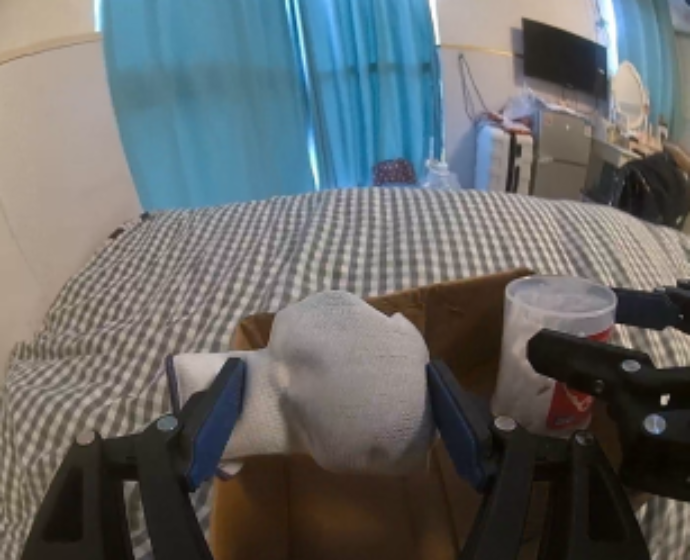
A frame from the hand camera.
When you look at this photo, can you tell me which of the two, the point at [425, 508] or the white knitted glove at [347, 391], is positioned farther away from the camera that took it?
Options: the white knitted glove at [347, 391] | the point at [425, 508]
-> the point at [425, 508]
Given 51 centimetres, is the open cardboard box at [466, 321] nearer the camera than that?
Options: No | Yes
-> Yes
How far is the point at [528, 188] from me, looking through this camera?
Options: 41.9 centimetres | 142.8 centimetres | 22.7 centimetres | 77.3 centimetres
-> 142.8 centimetres
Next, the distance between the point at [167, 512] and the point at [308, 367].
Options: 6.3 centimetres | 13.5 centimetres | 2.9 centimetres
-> 6.3 centimetres
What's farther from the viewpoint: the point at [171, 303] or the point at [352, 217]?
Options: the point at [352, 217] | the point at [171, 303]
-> the point at [352, 217]
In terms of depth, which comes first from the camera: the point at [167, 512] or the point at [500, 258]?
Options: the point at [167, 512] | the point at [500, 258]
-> the point at [167, 512]
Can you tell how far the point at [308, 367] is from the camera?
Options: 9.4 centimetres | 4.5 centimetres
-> 9.4 centimetres
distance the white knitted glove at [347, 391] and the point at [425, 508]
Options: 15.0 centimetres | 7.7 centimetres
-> 15.0 centimetres
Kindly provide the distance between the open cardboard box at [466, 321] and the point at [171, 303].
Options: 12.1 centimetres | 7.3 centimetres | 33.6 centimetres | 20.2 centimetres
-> 33.6 centimetres
